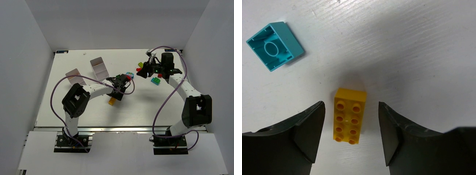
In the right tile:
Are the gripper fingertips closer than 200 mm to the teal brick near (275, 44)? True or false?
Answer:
true
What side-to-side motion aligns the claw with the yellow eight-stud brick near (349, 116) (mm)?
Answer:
2 mm left
